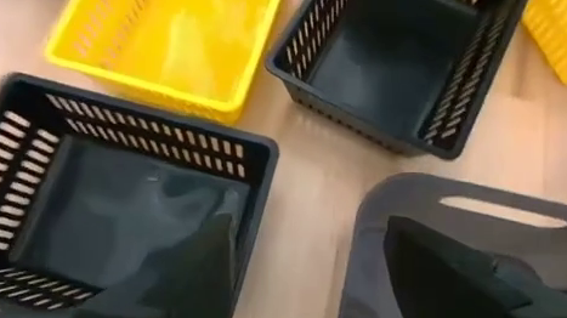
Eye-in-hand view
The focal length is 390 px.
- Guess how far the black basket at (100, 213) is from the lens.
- Around 24.1 cm.
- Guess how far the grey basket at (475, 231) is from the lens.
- Around 24.3 cm.
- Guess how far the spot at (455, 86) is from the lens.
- Around 24.8 cm.
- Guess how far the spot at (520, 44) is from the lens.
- Around 28.3 cm.
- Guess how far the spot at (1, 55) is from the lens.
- Around 27.2 cm.
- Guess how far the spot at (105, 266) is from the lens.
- Around 23.2 cm.
